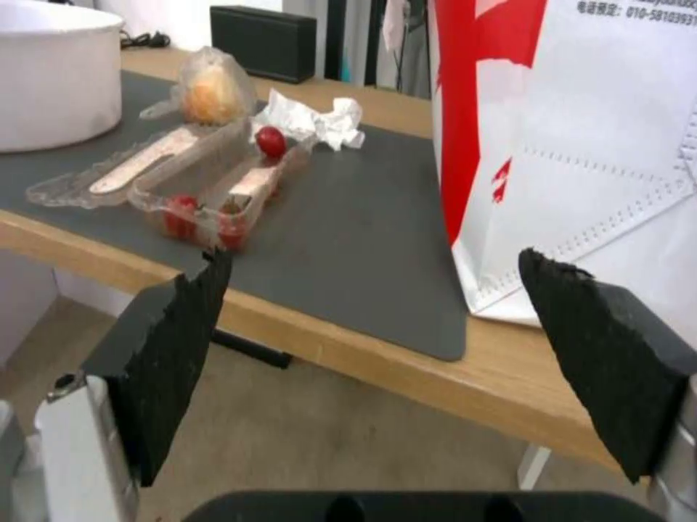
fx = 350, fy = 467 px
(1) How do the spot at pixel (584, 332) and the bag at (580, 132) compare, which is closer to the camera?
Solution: spot at pixel (584, 332)
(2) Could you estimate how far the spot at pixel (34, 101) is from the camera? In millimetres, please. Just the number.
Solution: 352
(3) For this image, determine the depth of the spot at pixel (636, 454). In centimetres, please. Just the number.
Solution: 7.9
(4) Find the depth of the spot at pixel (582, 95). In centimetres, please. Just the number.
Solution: 20.5
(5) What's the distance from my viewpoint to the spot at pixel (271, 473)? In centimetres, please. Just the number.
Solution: 96.3
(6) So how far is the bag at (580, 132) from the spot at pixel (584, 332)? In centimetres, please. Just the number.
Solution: 15.6
